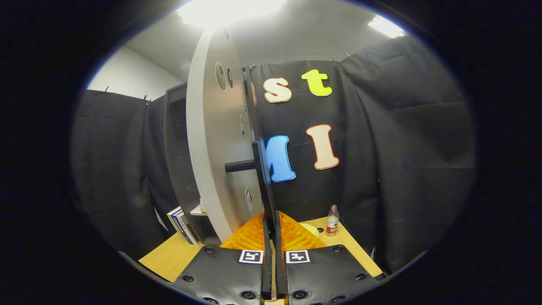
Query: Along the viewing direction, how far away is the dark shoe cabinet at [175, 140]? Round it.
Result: 47 centimeters.
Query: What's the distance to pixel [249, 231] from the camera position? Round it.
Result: 10 centimeters.
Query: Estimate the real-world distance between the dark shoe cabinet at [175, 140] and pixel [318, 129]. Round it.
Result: 73 centimeters.
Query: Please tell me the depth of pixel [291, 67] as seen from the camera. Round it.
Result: 76 centimeters.
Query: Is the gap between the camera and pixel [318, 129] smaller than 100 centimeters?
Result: Yes.
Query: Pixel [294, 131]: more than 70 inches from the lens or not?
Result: No.
